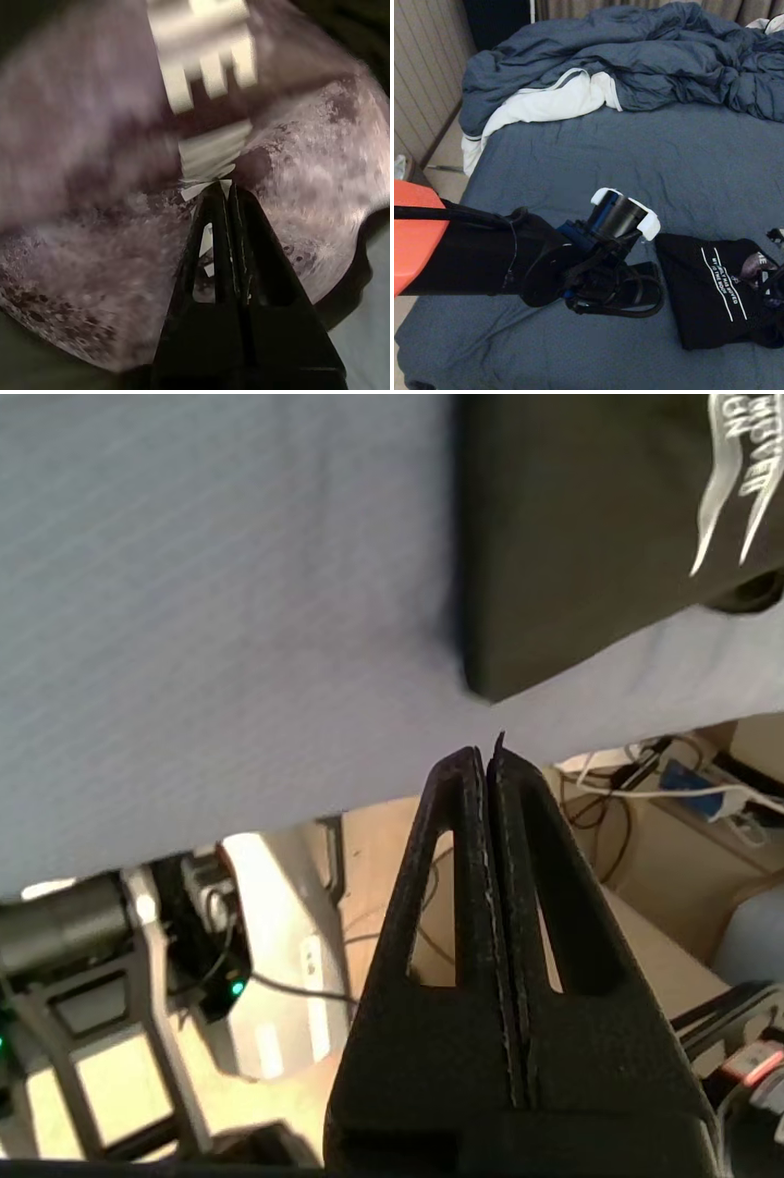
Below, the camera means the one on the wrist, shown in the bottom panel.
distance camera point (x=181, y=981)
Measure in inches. 31.8 inches
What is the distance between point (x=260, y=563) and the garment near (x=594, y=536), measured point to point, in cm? 12.6 centimeters
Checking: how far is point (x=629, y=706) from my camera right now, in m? 0.401 meters
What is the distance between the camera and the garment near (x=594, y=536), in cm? 26.6 centimeters
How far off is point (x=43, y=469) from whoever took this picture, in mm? 193 millimeters
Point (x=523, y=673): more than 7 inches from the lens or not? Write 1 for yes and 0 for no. 1
